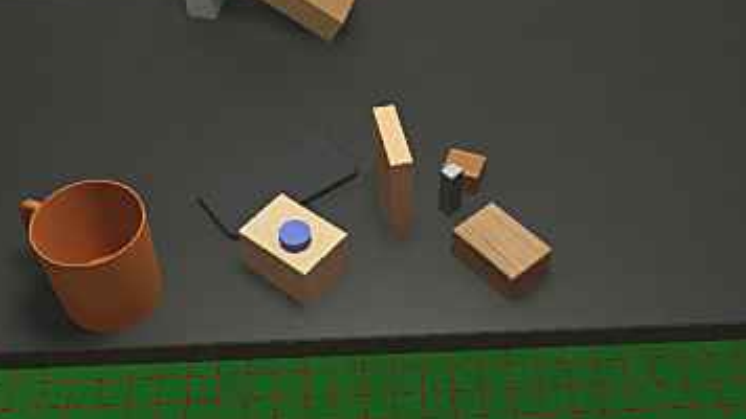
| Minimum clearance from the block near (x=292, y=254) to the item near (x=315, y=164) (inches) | 0.5 inches |
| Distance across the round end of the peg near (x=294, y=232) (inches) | 1.1 inches |
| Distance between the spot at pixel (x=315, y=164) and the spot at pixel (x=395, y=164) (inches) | 5.9 inches |
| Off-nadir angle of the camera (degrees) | 41° |
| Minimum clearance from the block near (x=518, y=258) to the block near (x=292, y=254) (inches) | 3.8 inches |
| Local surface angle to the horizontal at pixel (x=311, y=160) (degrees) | 0° |
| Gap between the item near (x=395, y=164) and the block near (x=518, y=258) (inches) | 1.7 inches |
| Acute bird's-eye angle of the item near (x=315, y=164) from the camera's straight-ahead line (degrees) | 55° |
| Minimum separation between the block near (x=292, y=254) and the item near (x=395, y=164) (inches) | 2.1 inches |
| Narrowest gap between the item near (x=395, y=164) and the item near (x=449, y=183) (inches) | 1.3 inches |
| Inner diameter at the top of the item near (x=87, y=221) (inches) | 3.6 inches |
